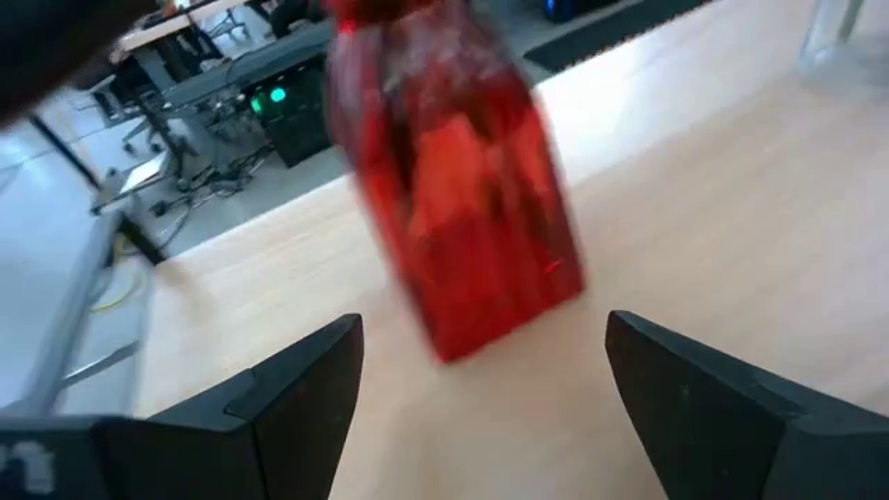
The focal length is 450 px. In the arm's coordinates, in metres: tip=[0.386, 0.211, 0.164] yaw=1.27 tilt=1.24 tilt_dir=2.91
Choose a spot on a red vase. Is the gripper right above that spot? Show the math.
Red vase: pixel (442, 175)
Spot straight below the gripper: (500, 380)
Gap right in the image ≈ -0.004 m
Gap up in the image ≈ 0.016 m
Image right, in the arm's axes = (cos(yaw), sin(yaw)) = (cos(1.27), sin(1.27)) = (0.296, 0.955)
Image up, in the arm's axes = (-sin(yaw), cos(yaw)) = (-0.955, 0.296)
Move = gap right · image right + gap up · image up = -0.004 · (0.296, 0.955) + 0.016 · (-0.955, 0.296) = (-0.016, 0.001) m
Goal = tip + move = (0.386, 0.211) + (-0.016, 0.001) = (0.370, 0.212) m
Distance to move = √((-0.016)² + 0.001²) = 0.016 m
Lined up (within 0.02 m)? 0.016 < 0.02, so yes
